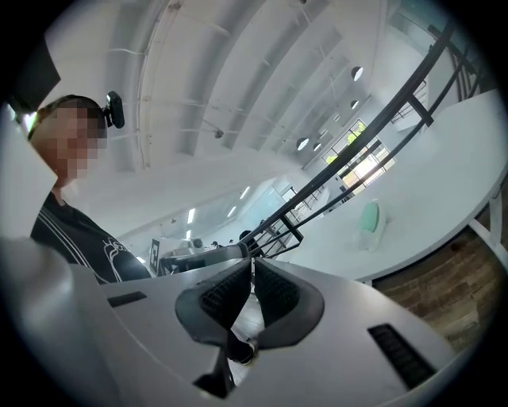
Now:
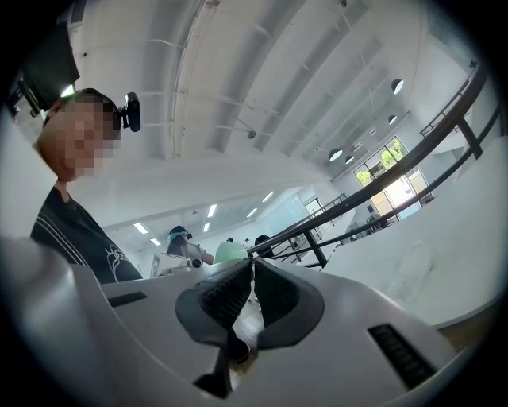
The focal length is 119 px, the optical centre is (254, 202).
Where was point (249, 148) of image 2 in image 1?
[218, 147]
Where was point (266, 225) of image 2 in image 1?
[247, 221]
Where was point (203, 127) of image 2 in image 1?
[169, 133]
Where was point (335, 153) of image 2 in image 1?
[302, 141]
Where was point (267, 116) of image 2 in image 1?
[232, 114]
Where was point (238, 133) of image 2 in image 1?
[205, 135]
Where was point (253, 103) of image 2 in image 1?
[217, 103]
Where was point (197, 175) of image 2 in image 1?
[169, 182]
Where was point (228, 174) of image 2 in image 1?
[201, 176]
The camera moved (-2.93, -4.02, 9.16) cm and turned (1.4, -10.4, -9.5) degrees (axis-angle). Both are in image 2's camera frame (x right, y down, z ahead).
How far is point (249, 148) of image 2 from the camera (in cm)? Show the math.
Same point in image 1: (218, 147)
Lens distortion: small
Corrected for the turn = (218, 147) rotated by (-1.4, 10.4, 9.5) degrees = (250, 149)
Disparity in x = 250 − 249 = 1 px, too small to triangulate
Depth ≈ 429.4 cm
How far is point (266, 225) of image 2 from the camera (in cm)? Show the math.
Same point in image 1: (247, 221)
Lens distortion: small
Corrected for the turn = (247, 221) rotated by (-1.4, 10.4, 9.5) degrees = (265, 224)
Disparity in x = 265 − 266 = -1 px, too small to triangulate
Depth ≈ 738.8 cm
